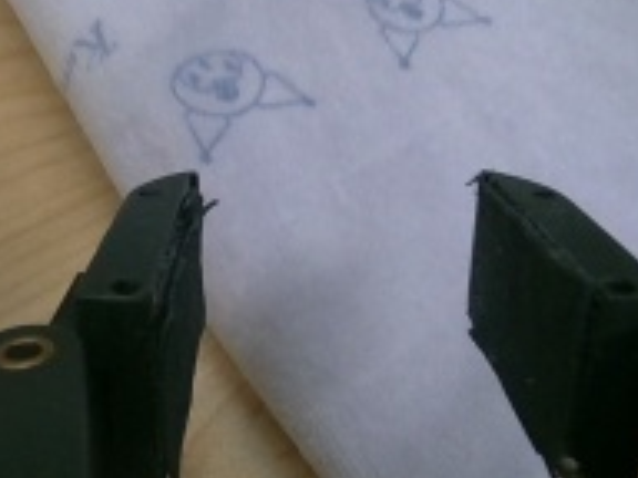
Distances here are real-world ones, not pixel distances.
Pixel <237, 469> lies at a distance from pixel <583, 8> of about 135 millimetres.
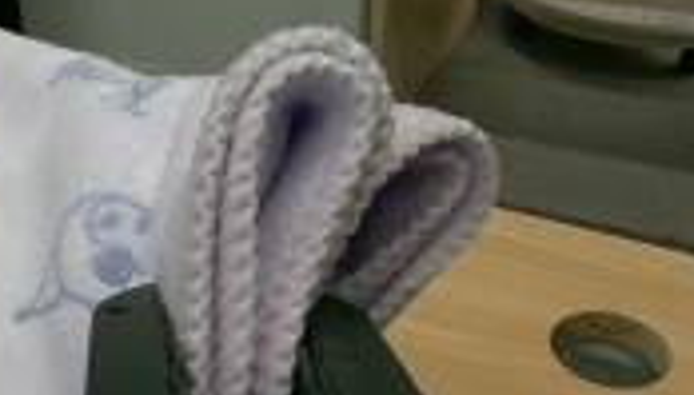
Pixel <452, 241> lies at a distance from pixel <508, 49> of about 1901 millimetres.
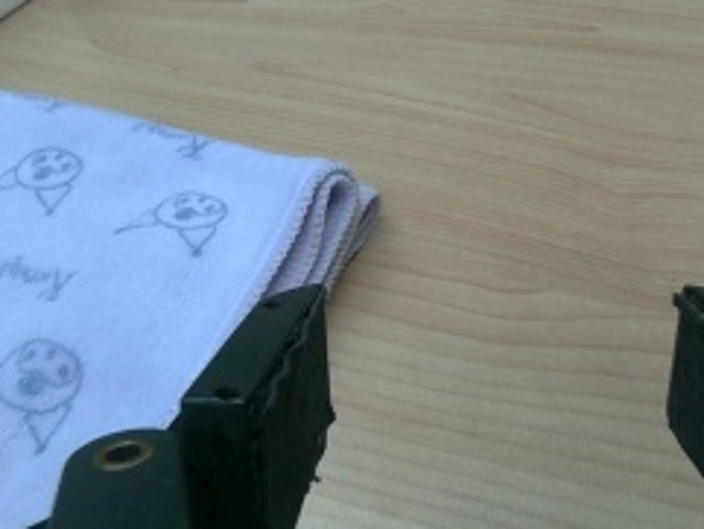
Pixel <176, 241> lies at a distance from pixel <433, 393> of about 82 millimetres.
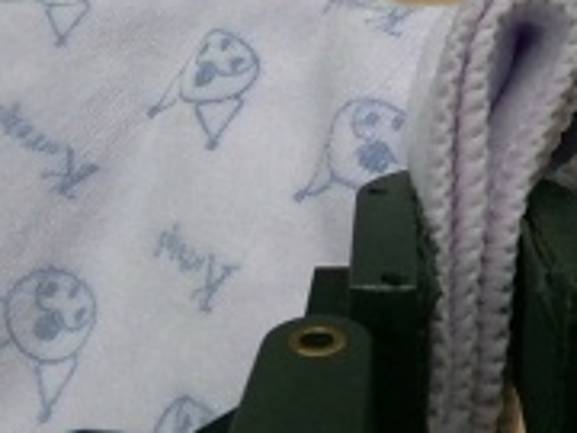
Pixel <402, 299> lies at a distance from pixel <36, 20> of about 126 millimetres.
